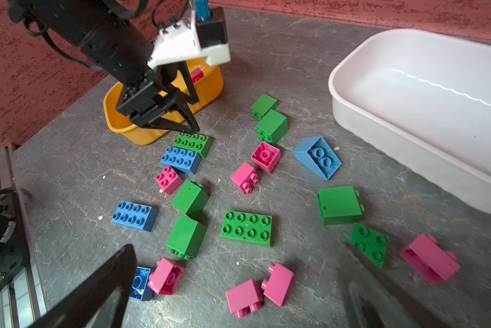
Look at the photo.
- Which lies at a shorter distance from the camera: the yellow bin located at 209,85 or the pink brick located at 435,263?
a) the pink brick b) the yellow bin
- a) the pink brick
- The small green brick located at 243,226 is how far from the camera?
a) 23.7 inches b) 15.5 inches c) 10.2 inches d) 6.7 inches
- c) 10.2 inches
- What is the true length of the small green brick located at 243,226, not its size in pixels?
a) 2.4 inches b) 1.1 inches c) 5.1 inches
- a) 2.4 inches
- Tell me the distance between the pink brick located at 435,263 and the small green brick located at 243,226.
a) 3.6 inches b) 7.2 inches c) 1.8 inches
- b) 7.2 inches
